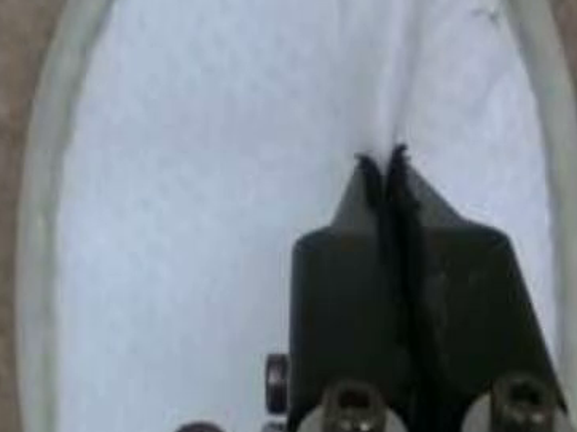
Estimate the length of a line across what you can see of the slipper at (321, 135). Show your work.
Actual span ≈ 11.4 cm
Opposite edges: (22, 183), (573, 95)
Span in the image = √((573 - 22)² + (183 - 95)²) = 558 px
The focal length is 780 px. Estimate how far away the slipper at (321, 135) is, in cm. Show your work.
Depth = focal length × actual span / span in the image = 780 × 11.4 / 558 = 15.9 cm
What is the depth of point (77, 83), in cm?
15.4
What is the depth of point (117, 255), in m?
0.158
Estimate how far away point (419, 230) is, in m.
0.123
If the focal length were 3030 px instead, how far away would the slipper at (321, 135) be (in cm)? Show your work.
Depth = focal length × actual span / span in the image = 3030 × 11.4 / 558 = 61.9 cm
